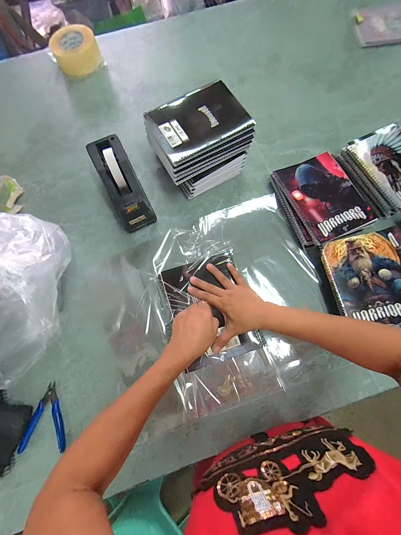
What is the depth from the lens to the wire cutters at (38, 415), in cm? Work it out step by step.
Opposite edges: (54, 382), (18, 454)
Real size across the view ~ 15.9 cm
Size in the image = sqrt((54 - 18)**2 + (454 - 382)**2) = 80 px
Focal length ~ 220 px
Depth = focal length * real size / size in the image = 220 * 15.9 / 80 = 43.7 cm
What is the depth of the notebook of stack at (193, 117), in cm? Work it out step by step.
Opposite edges: (147, 136), (231, 92)
Real size across the view ~ 20.6 cm
Size in the image = sqrt((231 - 147)**2 + (136 - 92)**2) = 95 px
Depth = focal length * real size / size in the image = 220 * 20.6 / 95 = 47.7 cm
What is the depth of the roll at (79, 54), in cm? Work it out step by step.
Opposite edges: (62, 27), (87, 75)
Real size across the view ~ 16.9 cm
Size in the image = sqrt((87 - 62)**2 + (75 - 27)**2) = 54 px
Depth = focal length * real size / size in the image = 220 * 16.9 / 54 = 68.9 cm
